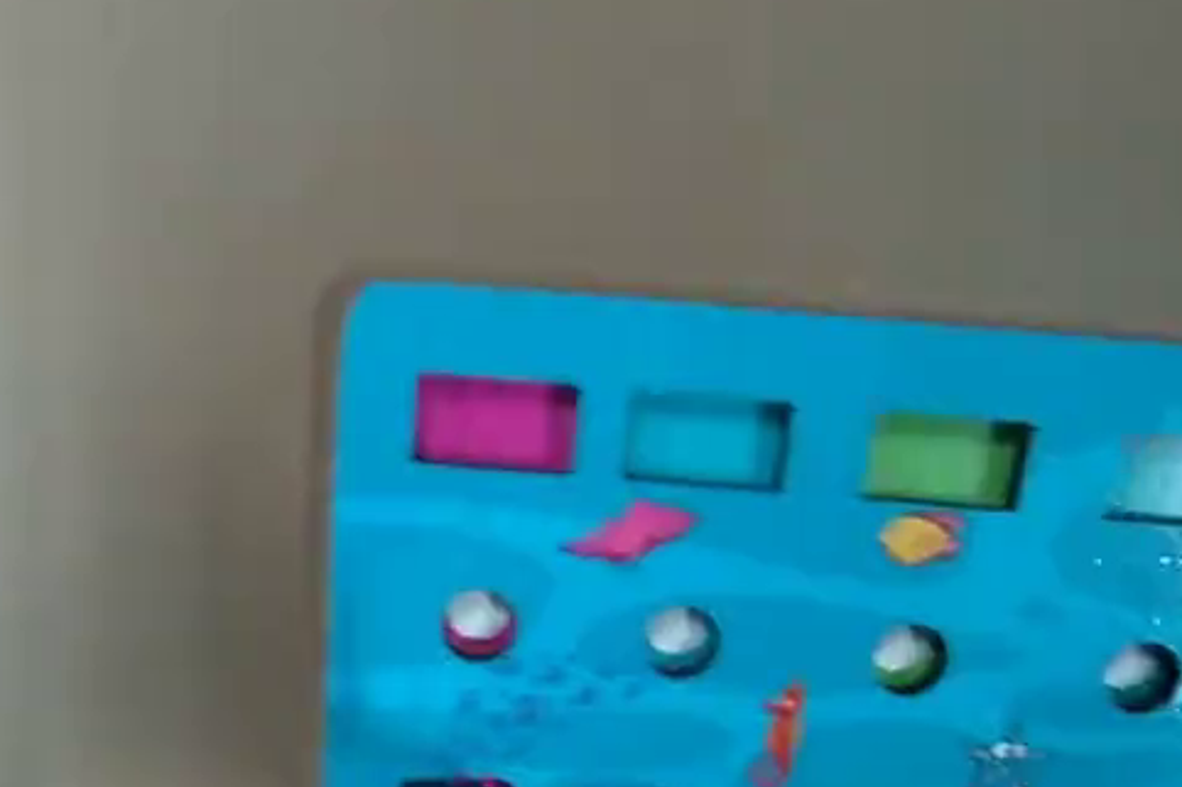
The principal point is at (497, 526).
Determine the 3D coordinates of the printed pink fish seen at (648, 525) in the camera frame, defined as x right, y down, z forward, and express them in cm.
Answer:
2.4, 0.0, 15.2
